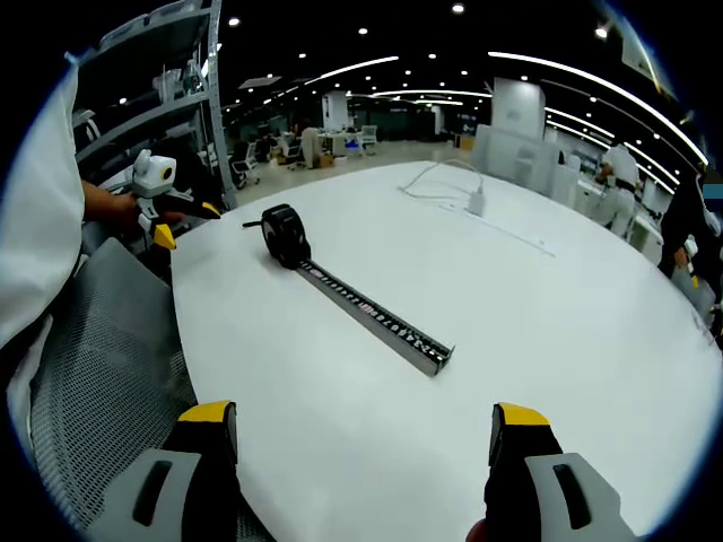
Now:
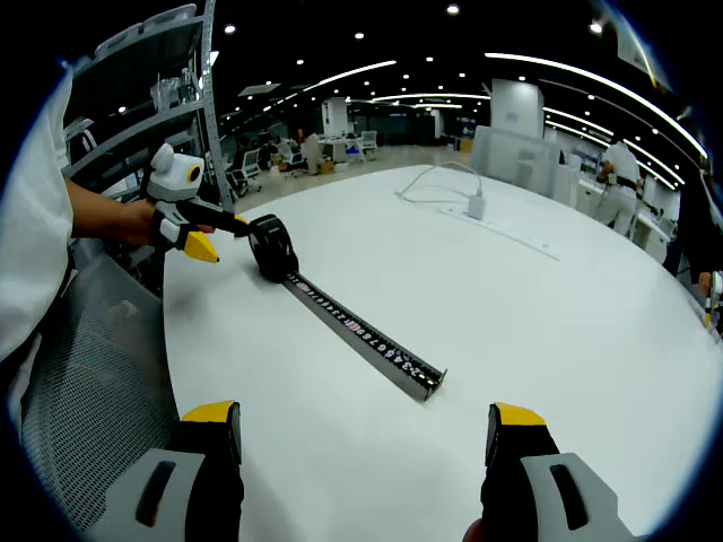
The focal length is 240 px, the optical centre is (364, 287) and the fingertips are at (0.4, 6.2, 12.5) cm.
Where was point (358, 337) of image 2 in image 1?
[372, 318]
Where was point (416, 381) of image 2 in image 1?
[427, 356]
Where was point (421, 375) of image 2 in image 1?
[431, 352]
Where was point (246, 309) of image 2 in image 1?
[259, 295]
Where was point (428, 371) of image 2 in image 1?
[437, 348]
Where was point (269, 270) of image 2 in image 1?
[282, 257]
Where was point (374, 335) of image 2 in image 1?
[387, 317]
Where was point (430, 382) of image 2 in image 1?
[440, 357]
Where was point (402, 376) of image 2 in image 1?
[414, 353]
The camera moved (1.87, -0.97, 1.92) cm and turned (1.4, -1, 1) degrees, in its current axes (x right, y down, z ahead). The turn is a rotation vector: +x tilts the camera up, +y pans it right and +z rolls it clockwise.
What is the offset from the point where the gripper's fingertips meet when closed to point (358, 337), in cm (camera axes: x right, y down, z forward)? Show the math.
In image 1: (372, 318)
Lens distortion: small
Without the rotation = (372, 318) rotated by (-1.4, 1, -1) degrees = (377, 324)
Shift in x = 377 − 358 = 19 px
Pixels from centre = 377 − 364 = 13 px
Depth = (focal length × move right − pixels from centre × move ahead) / shift = (240 × 1.87 − 13 × 1.92) / 19 = (448.8 − 24.96) / 19 = 423.84 / 19 = 22.3 cm
Right of the camera = (x − centre x) × depth / focal length = (358 − 364) × 22.3 / 240 = -0.6 cm
Down from the camera = (y − centre y) × depth / focal length = (337 − 287) × 22.3 / 240 = 4.6 cm
Offset = (right, down, depth) − fingertips = (-0.6, 4.6, 22.3) − (0.4, 6.2, 12.5) = (-1.0, -1.6, 9.8) cm
Between the fingers? no
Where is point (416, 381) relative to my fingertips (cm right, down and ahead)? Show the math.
In image 1: (427, 356)
Lens distortion: too large to triangulate
Estimated depth ≈ 17.8 cm
Right of the camera ≈ 4.1 cm
Down from the camera ≈ 7.5 cm
Offset = (right, down, depth) − fingertips = (4.1, 7.5, 17.8) − (0.4, 6.2, 12.5) = (3.7, 1.3, 5.3) cm
Between the fingers? no
